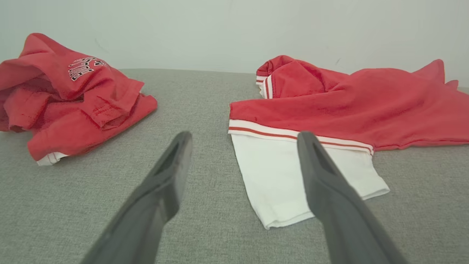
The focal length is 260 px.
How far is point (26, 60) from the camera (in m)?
0.27
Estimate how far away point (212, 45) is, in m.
0.64
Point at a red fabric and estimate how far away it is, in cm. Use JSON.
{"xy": [54, 93], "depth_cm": 30.3}
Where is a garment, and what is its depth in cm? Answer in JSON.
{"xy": [375, 110], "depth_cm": 34.4}
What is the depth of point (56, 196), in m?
0.25
